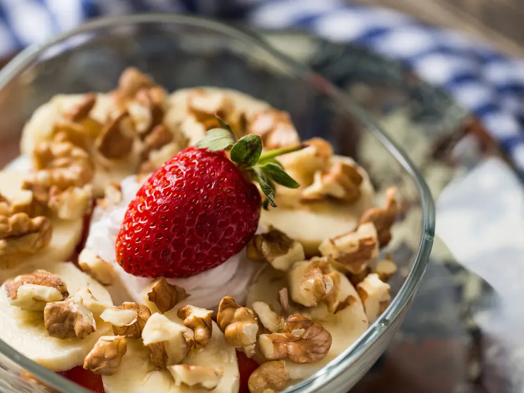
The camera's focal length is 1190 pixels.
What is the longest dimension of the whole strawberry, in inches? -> 1.9 inches
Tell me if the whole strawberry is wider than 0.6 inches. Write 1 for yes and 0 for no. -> 1
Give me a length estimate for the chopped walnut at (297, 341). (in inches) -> 0.6 inches
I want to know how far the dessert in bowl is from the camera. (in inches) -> 10.5 inches
